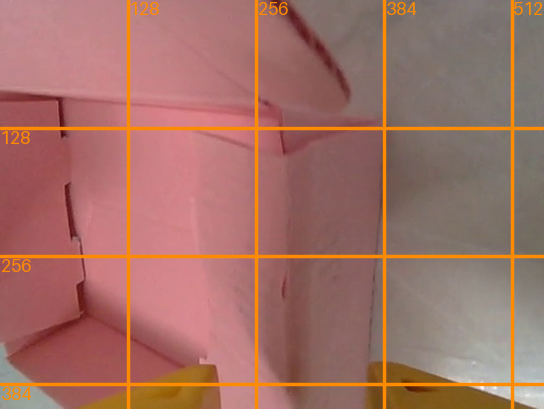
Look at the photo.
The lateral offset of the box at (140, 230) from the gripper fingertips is fifty-seven millimetres to the left.
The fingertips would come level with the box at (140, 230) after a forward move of ninety-five millimetres.
